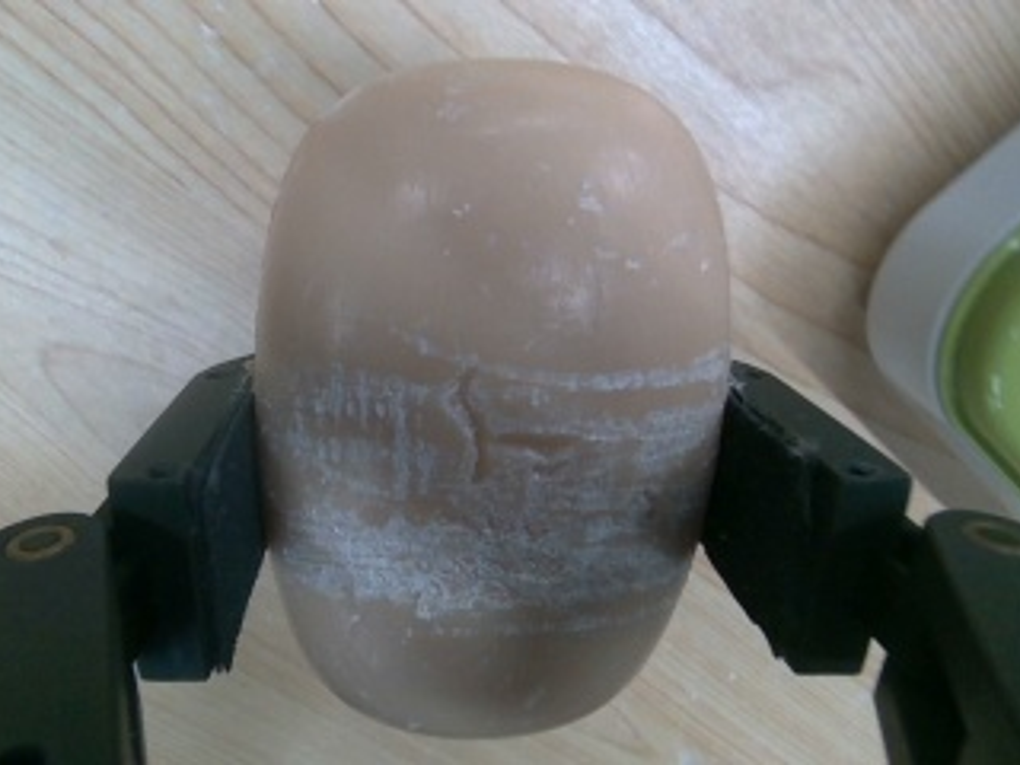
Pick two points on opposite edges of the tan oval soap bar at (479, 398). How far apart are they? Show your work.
Actual size ≈ 4.9 cm
Endpoints: (256, 398), (721, 398)
Size in the image = 721 − 256 = 465 px
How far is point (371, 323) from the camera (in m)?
0.064
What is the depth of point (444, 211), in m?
0.062
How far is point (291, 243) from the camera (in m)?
0.069
